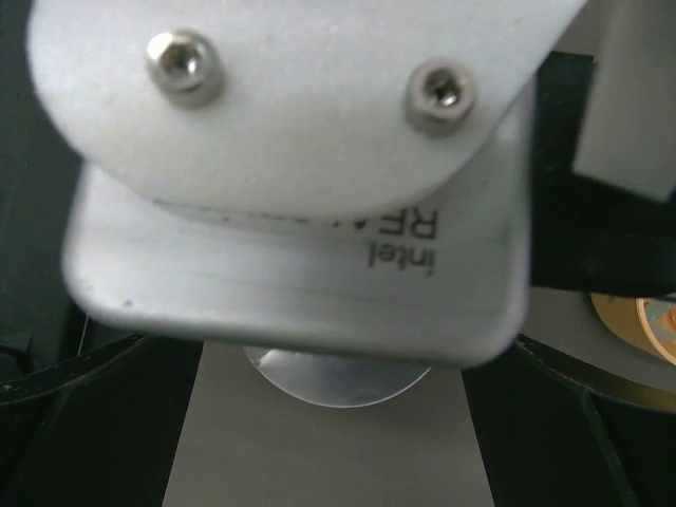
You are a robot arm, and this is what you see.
Length of the straight line joining the spot at pixel (x=198, y=454) and the spot at pixel (x=214, y=443)? Answer in millimeters.
approximately 12 mm
Where along the depth axis is the spot at pixel (x=277, y=395), counting from the camera? Answer in millimeters.
approximately 219 mm
Let me check the distance from the spot at pixel (x=143, y=55) to the spot at pixel (x=20, y=31). Answer in millimeters.
approximately 234 mm
